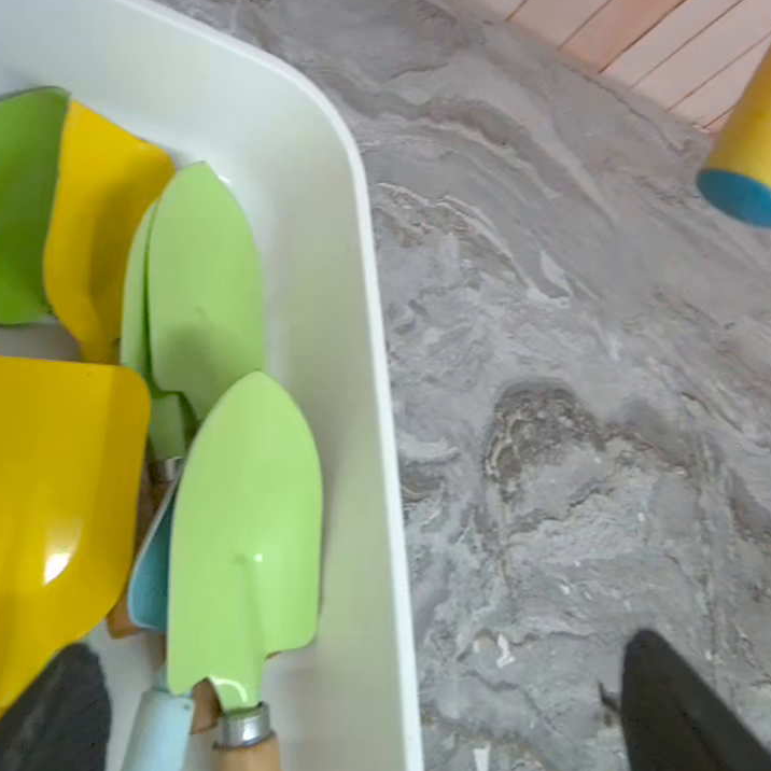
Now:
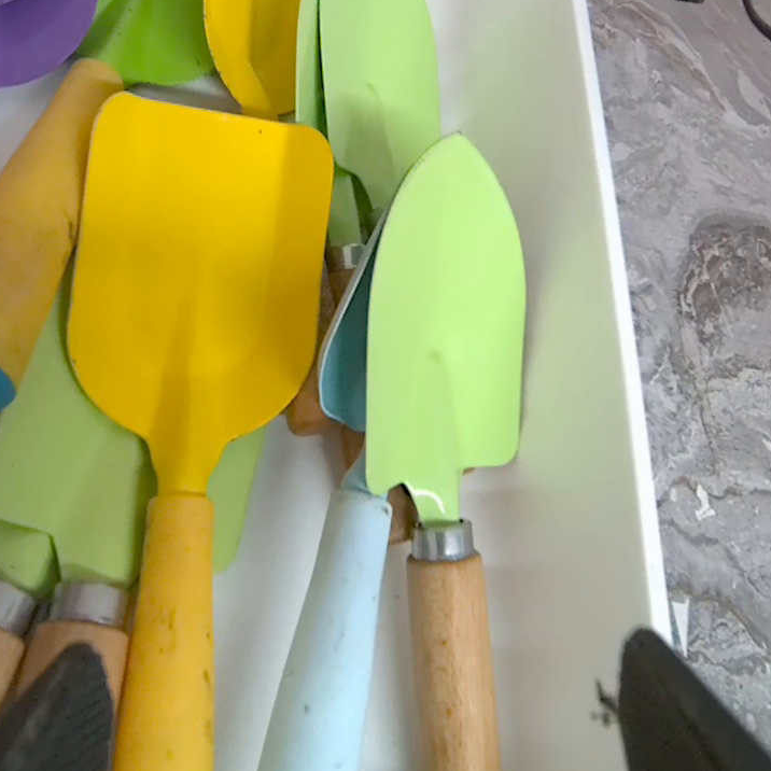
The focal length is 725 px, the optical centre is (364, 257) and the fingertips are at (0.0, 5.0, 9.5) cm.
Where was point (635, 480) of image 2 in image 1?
[399, 670]
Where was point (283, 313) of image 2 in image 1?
[105, 530]
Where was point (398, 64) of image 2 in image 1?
[222, 289]
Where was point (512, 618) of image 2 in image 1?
out of view
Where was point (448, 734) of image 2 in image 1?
out of view
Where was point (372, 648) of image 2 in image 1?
out of view
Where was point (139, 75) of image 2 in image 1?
out of view
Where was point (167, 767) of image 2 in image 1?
out of view
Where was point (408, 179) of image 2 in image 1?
[215, 409]
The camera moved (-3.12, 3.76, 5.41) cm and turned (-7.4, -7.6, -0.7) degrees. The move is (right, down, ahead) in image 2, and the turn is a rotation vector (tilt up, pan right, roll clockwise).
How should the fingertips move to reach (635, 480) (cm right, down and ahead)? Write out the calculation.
In image 1: (399, 670)
Lens distortion: small
Without the rotation = (399, 670) rotated by (7.4, 7.6, 0.7) degrees = (487, 560)
Parallax in x = 487 - 635 = -148 px
Pixels from centre = 487 - 364 = 123 px
Depth = (focal length × move right - pixels from centre × move ahead) / parallax = (725 × (-3.12) - 123 × 5.41) / (-148) = (-2262 - 665.43) / (-148) = -2927.43 / (-148) = 19.8 cm
Right of the camera ≈ 7.4 cm
Down from the camera ≈ 5.7 cm
Offset = (right, down, depth) - fingertips = (7.4, 5.7, 19.8) - (0.0, 5.0, 9.5) = (7.4, 0.7, 10.3) cm
Would closing now pinch that exact spot? no
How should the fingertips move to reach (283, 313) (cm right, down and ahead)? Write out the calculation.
In image 1: (105, 530)
Lens distortion: small, but non-square pixels can throw off triangulation
Estimated depth ≈ 20.5 cm
Right of the camera = (x - centre x) × depth / focal length = (283 - 364) × 20.5 / 725 = -2.3 cm
Down from the camera = (y - centre y) × depth / focal length = (313 - 257) × 20.5 / 725 = 1.6 cm
Offset = (right, down, depth) - fingertips = (-2.3, 1.6, 20.5) - (0.0, 5.0, 9.5) = (-2.3, -3.4, 11.0) cm
Would closing now pinch that exact spot? no
